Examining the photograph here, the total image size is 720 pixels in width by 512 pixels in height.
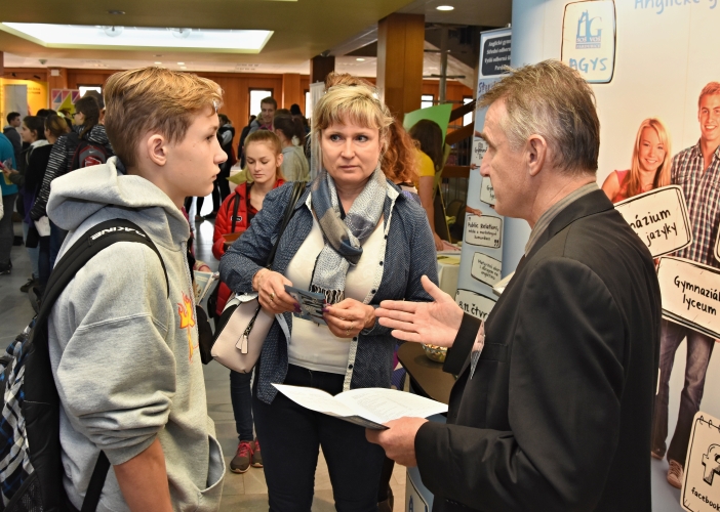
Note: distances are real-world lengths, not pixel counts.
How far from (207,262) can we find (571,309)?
7.11m

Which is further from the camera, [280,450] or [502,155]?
[280,450]

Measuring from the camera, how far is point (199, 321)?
6.27 ft

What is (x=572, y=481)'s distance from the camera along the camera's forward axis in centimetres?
97

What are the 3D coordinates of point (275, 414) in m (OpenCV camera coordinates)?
(-0.25, 0.47, 1.92)

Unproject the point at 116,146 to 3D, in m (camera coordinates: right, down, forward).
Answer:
(-0.51, -0.23, 1.36)

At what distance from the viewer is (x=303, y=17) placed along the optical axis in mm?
9391

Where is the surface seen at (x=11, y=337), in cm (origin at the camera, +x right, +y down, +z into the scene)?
(-271, 64, 507)

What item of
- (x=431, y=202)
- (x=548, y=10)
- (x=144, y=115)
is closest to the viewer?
(x=144, y=115)

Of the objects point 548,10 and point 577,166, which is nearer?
point 577,166

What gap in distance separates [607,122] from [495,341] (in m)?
1.44

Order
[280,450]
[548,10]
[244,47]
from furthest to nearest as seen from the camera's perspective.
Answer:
[244,47]
[548,10]
[280,450]

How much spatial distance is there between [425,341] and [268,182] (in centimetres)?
212

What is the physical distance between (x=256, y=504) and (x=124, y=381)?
2064mm

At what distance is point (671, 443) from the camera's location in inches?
79.7

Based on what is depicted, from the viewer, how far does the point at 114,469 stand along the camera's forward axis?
119cm

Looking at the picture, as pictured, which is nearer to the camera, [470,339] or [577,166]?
[577,166]

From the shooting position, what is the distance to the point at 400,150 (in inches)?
114

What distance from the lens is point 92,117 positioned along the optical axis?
475 cm

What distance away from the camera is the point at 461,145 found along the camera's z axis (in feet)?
32.6

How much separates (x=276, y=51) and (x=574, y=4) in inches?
496

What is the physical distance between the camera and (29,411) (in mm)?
1170

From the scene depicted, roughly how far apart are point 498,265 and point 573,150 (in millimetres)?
2749
